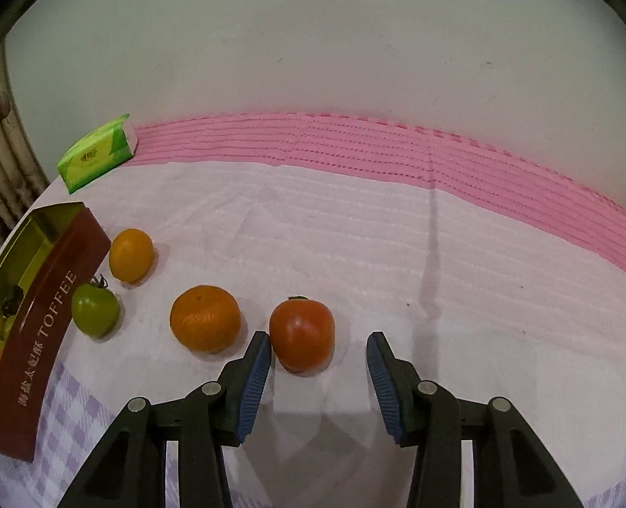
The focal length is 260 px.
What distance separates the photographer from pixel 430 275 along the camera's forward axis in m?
0.153

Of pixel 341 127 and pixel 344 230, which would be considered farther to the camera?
pixel 341 127

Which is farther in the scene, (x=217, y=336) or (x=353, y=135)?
(x=353, y=135)

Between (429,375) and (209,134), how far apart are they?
36.7 centimetres

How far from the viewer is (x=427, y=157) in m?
0.249

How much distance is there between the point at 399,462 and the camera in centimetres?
8.7

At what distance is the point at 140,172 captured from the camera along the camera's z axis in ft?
0.898

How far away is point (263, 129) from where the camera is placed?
306 millimetres

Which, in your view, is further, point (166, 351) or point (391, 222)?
point (391, 222)

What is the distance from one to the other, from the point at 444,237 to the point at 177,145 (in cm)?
34.8

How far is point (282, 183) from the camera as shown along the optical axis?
0.223m

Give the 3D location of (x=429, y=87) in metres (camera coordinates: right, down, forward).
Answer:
(0.144, -0.214, 0.259)

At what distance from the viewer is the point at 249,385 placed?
0.261 ft

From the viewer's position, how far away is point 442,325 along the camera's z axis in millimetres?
130

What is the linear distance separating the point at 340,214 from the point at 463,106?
246mm

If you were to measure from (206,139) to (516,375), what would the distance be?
1.307 ft

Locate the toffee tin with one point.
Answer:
[36, 322]

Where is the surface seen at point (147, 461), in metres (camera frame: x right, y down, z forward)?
(-0.043, 0.052, 0.041)
